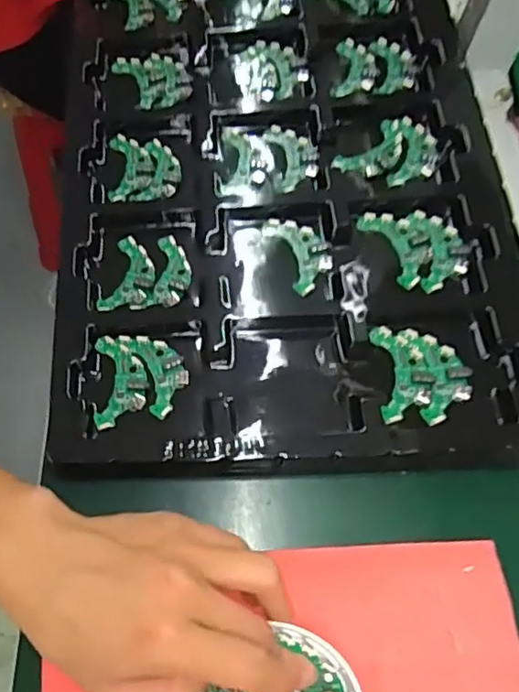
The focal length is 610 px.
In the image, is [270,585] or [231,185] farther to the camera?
[231,185]

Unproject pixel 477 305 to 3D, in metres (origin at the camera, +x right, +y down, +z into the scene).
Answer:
(0.132, -0.025, 0.413)

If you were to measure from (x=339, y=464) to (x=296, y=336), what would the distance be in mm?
87

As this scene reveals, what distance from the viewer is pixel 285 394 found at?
39.0cm

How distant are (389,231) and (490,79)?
183 millimetres

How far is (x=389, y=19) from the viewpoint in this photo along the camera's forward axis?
0.527 metres

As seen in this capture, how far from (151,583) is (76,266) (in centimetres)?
23.0

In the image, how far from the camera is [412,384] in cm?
39.6

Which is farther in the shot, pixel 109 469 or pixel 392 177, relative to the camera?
pixel 392 177

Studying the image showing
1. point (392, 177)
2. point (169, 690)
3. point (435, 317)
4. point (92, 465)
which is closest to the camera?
point (169, 690)

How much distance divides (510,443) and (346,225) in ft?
0.571

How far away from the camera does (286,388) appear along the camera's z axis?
0.392 meters

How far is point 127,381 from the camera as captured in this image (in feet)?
1.247

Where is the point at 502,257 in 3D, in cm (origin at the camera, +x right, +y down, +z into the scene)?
(15.1, -5.6, 42.4)

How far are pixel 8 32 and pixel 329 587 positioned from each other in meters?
0.806

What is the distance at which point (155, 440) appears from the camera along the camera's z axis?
1.181 ft

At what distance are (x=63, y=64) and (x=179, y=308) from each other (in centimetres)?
57.1

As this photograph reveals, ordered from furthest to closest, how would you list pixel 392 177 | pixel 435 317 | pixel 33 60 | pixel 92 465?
pixel 33 60 > pixel 392 177 > pixel 435 317 > pixel 92 465

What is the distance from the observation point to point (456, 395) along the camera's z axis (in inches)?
15.53

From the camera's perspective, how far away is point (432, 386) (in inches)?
15.58

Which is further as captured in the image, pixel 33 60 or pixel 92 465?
pixel 33 60

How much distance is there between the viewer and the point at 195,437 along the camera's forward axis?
36.5 cm

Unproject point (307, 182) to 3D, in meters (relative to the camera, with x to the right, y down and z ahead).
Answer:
(0.031, -0.118, 0.459)
